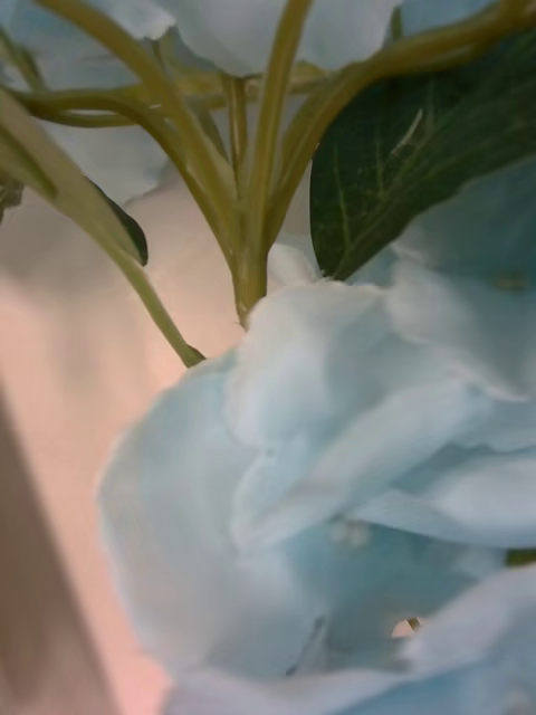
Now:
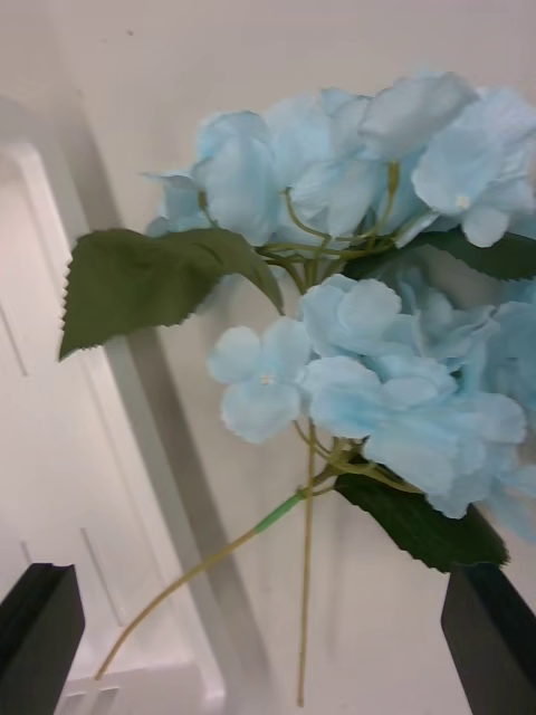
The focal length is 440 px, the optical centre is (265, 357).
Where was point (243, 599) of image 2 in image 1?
[97, 665]
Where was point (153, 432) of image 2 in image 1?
out of view
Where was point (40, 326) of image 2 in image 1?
out of view
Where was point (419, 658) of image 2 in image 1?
out of view
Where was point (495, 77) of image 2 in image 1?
out of view
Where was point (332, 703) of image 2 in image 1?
out of view
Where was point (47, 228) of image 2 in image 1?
out of view
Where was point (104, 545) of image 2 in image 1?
out of view
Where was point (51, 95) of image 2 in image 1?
out of view
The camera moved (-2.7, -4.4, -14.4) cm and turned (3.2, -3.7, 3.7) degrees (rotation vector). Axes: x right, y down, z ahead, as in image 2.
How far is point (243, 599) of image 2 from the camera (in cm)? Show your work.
Match in image 1: (97, 665)
Lens distortion: too large to triangulate
Estimated depth: about 29.0 cm
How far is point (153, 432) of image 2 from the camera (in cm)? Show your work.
Match in image 1: out of view, so can't triangulate
Estimated depth: about 25.1 cm
